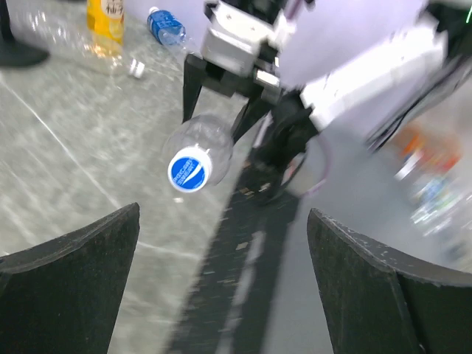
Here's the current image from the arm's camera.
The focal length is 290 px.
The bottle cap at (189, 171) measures three centimetres across.
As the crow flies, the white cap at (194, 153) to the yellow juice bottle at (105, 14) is forty-six centimetres.
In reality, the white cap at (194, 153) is three centimetres wide.
